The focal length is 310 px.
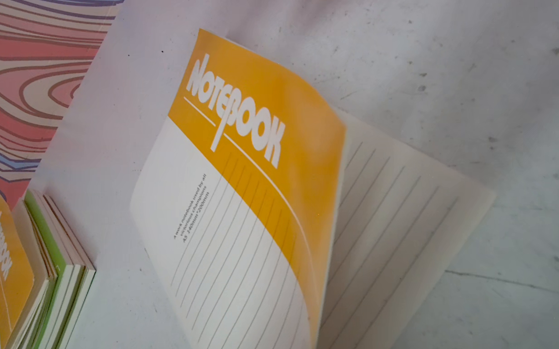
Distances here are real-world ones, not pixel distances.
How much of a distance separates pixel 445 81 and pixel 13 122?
23.54 inches

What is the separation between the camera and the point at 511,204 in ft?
0.31

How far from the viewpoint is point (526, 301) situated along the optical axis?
0.08 metres

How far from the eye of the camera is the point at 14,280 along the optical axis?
27.7 centimetres

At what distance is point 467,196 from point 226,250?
0.12 m

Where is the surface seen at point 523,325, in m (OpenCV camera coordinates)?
(0.074, 0.043, 0.082)

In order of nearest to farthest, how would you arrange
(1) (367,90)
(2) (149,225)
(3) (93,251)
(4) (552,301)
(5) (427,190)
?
(4) (552,301)
(5) (427,190)
(1) (367,90)
(2) (149,225)
(3) (93,251)

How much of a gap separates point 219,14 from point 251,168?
5.88 inches

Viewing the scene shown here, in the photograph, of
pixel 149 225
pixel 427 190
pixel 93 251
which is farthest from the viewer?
pixel 93 251

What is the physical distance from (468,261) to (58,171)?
47.4 centimetres

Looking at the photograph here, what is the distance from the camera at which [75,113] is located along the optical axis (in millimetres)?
448

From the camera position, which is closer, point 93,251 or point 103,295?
point 103,295

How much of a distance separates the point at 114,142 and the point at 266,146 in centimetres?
22.3

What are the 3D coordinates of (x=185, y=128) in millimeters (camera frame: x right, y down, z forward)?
(-67, -30, 234)

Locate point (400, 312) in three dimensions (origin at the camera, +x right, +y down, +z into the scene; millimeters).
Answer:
(45, 48, 105)

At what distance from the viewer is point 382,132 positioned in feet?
0.44

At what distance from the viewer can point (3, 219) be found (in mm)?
352

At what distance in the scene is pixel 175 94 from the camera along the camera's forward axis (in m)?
0.27

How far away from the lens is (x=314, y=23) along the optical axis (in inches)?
7.18

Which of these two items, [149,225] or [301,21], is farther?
[149,225]

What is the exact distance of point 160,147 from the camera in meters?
0.26

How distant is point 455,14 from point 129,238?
0.830 ft
